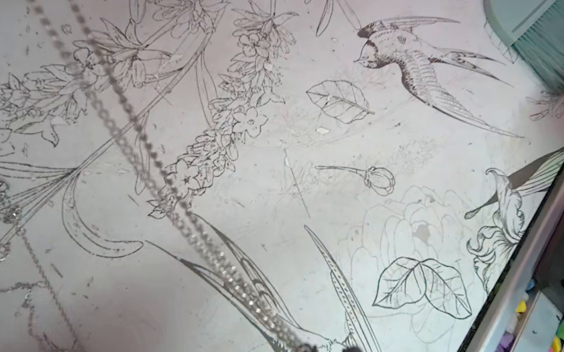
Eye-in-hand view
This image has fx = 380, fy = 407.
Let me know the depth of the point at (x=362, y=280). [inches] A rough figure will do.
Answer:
Roughly 9 in.
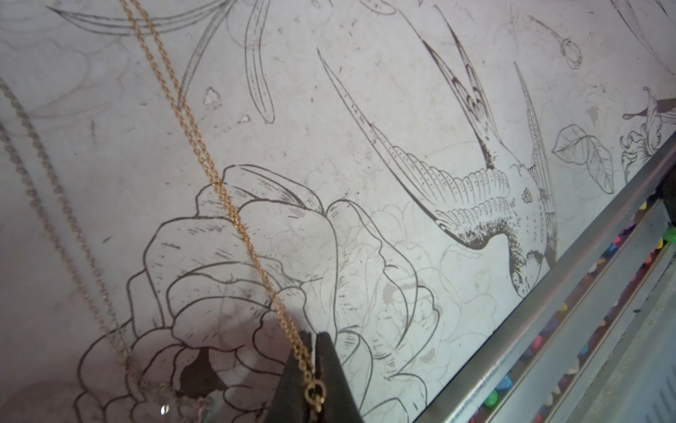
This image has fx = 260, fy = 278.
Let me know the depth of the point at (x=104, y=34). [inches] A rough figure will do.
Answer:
Roughly 3 in.
